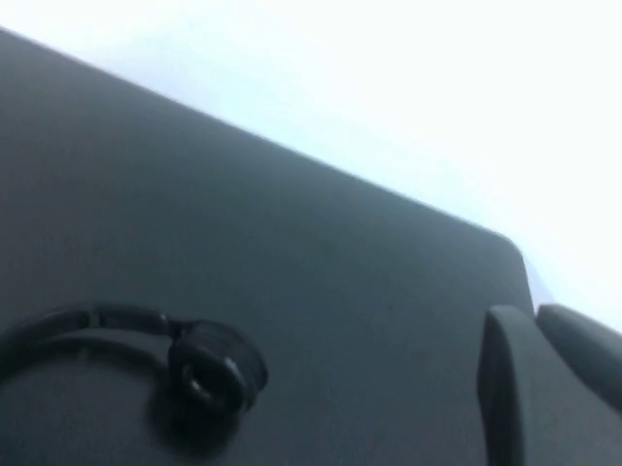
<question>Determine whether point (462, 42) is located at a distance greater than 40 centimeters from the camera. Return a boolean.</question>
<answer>true</answer>
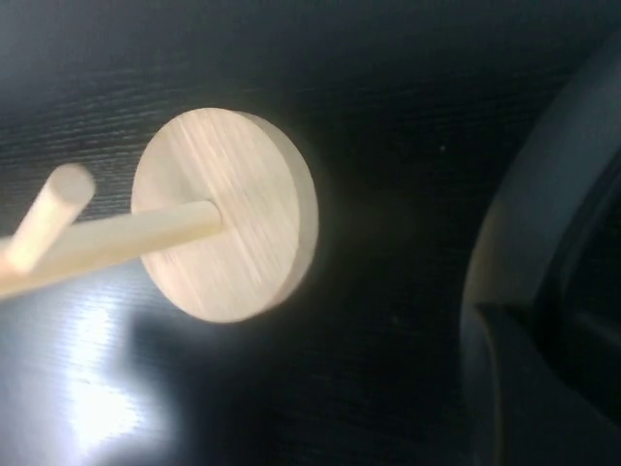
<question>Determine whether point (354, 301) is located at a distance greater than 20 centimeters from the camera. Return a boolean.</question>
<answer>true</answer>
